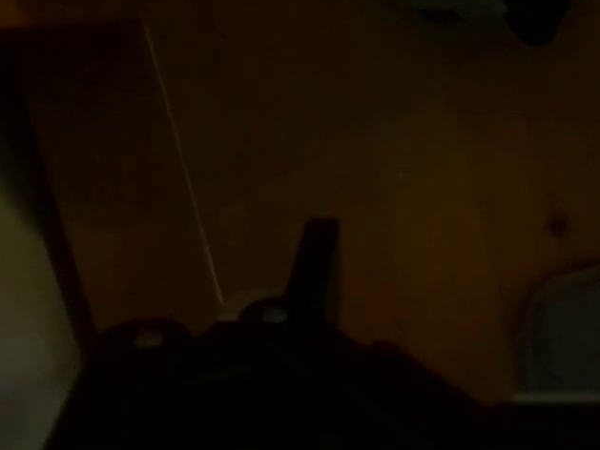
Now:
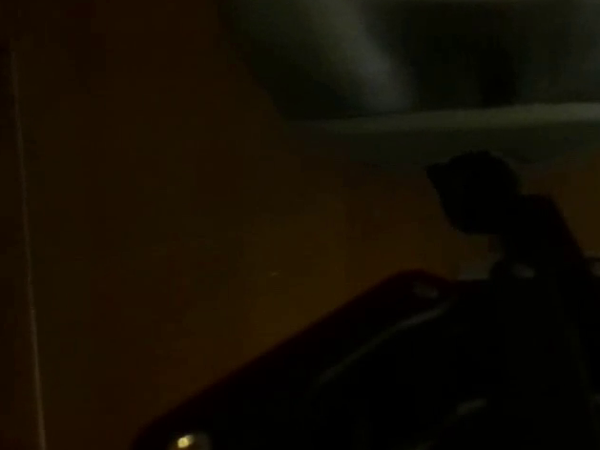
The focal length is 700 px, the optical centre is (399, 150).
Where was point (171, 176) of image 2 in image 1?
[294, 103]
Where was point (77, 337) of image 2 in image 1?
[247, 262]
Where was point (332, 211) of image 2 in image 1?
[443, 103]
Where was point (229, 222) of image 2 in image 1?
[353, 134]
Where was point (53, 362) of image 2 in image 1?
[232, 289]
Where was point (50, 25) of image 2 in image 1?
out of view
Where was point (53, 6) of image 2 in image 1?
out of view
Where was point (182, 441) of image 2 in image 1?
on the gripper
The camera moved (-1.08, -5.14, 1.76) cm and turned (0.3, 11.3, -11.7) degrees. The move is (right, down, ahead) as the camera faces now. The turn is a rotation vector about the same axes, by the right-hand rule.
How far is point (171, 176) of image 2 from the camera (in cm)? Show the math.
Match in image 1: (294, 103)
Lens distortion: small
With the camera's turn undone = (294, 103) rotated by (-0.3, -11.3, 11.7) degrees = (160, 69)
Shift in y = 69 − 176 = -107 px
Pixels from centre = 69 − 150 = -81 px
Depth = (focal length × move down − pixels from centre × move ahead) ÷ shift = (700 × (-5.14) − (-81) × 1.76) ÷ (-107) = (-3598 − (-142.56)) ÷ (-107) = -3455.44 ÷ (-107) = 32.3 cm
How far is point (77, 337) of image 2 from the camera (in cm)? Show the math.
Match in image 1: (247, 262)
Lens distortion: small
With the camera's turn undone = (247, 262) rotated by (-0.3, -11.3, 11.7) degrees = (73, 223)
Shift in y = 223 − 337 = -114 px
Pixels from centre = 223 − 150 = 73 px
Depth = (focal length × move down − pixels from centre × move ahead) ÷ shift = (700 × (-5.14) − 73 × 1.76) ÷ (-114) = (-3598 − 128.48) ÷ (-114) = -3726.48 ÷ (-114) = 32.7 cm
